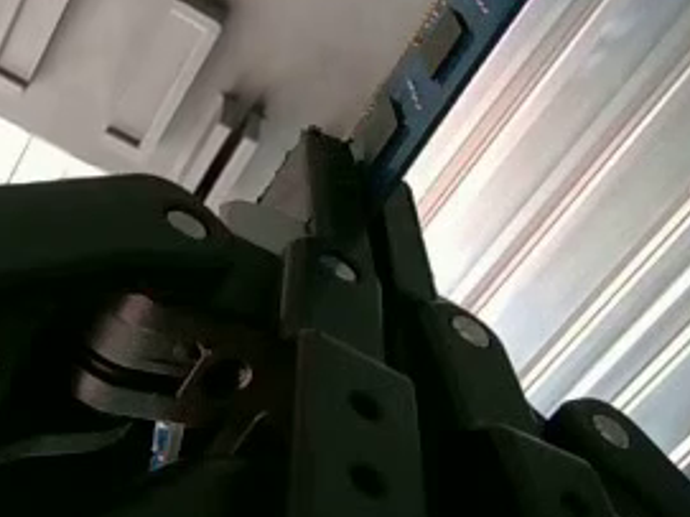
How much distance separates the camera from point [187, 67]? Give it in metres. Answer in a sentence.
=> In camera coordinates, point [187, 67] has a depth of 0.328 metres.
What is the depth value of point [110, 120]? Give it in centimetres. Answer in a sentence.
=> Relative to the camera, point [110, 120] sits at a depth of 34.1 centimetres.
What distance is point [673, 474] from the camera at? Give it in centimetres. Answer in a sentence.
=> From the viewpoint of this photo, point [673, 474] is 12.4 centimetres away.
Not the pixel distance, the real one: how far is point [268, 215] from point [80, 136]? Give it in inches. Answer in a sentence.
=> The estimated distance from point [80, 136] to point [268, 215] is 9.0 inches.
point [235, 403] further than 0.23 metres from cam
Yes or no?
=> No.
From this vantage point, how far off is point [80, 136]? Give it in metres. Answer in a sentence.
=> The camera sees point [80, 136] at a depth of 0.352 metres.
